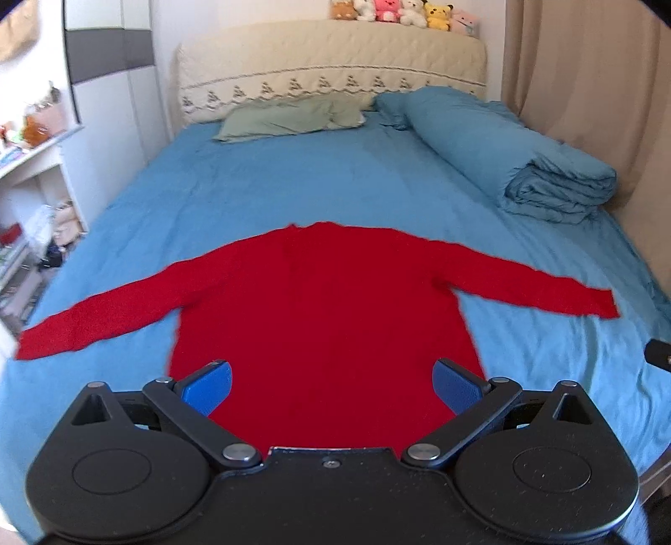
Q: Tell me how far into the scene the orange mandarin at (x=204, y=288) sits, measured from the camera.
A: not in the image
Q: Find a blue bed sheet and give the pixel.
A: (x=292, y=180)
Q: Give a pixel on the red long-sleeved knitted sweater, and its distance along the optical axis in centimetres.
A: (x=322, y=311), 46.6 cm
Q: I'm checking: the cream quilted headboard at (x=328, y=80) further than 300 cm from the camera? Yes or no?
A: no
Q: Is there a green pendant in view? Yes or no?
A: no
